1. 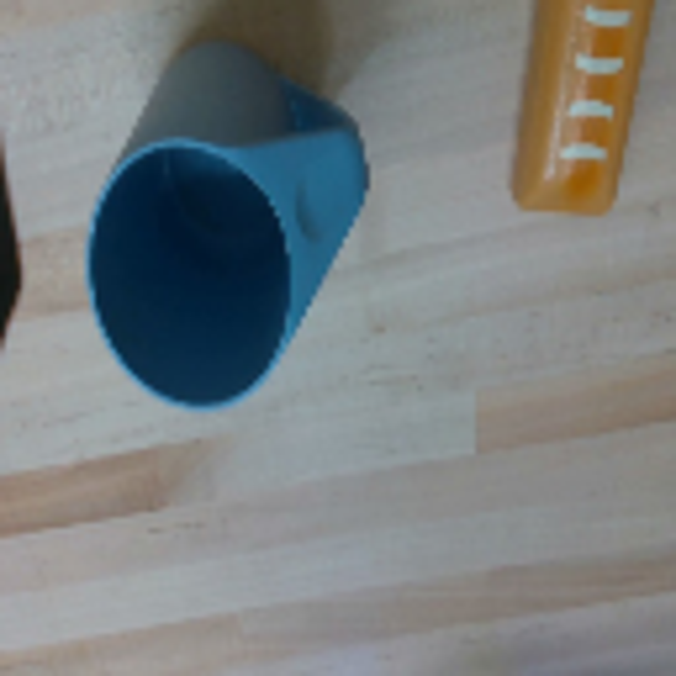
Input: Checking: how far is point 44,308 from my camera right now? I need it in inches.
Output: Approximately 14.8 in
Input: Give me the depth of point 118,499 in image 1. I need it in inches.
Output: Approximately 16.4 in
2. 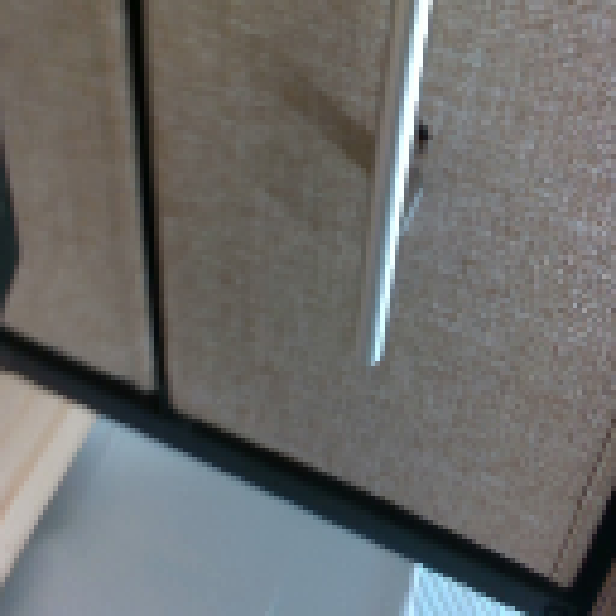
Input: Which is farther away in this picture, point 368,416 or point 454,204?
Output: Point 368,416
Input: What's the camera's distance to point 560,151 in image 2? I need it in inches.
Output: Approximately 7.4 in
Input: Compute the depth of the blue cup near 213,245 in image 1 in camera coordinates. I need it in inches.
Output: Approximately 14.0 in
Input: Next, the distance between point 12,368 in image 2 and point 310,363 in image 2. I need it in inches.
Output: Approximately 6.8 in
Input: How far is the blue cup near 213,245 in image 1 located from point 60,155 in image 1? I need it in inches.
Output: Approximately 3.4 in
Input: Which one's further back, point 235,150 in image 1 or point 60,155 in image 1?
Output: Point 60,155 in image 1
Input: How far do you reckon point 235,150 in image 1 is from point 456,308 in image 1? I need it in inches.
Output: Approximately 7.4 in
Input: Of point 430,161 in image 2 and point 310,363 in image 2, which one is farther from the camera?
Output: Point 310,363 in image 2
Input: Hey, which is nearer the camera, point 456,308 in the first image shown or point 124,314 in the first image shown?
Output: Point 124,314 in the first image shown
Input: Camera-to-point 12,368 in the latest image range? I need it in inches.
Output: Approximately 12.7 in
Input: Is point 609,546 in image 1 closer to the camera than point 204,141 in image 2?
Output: No
